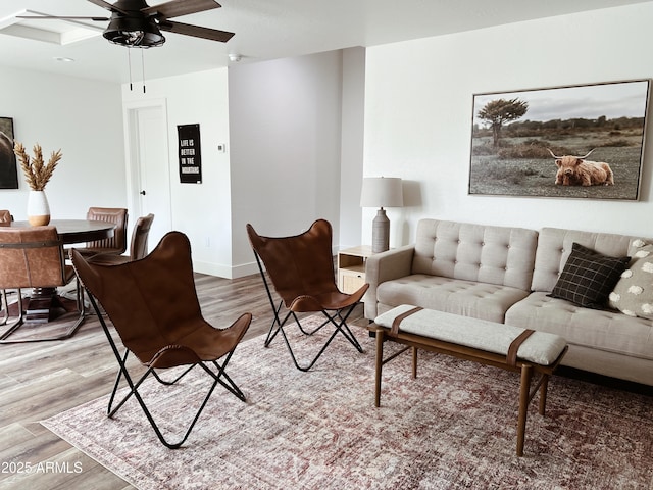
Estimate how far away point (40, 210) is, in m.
4.020
